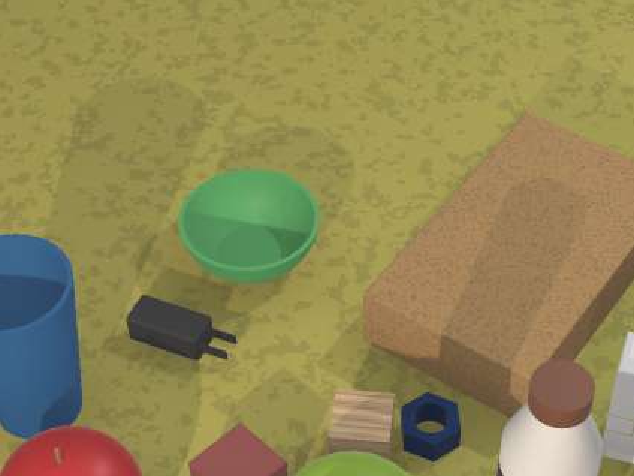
Query: At what distance from the camera does the nut at column 435, row 413 appear? Measure in mm.
Result: 830 mm
Query: How far into the scene is the block at column 362, row 422, counting from the camera? Measure in mm.
Result: 796 mm
Query: Which is nearer to us in this shot, pixel column 386, row 127 or pixel column 580, row 297?
Result: pixel column 580, row 297
Query: distance from pixel column 405, row 455 to pixel column 594, row 53? Measure in mm.
Result: 380 mm
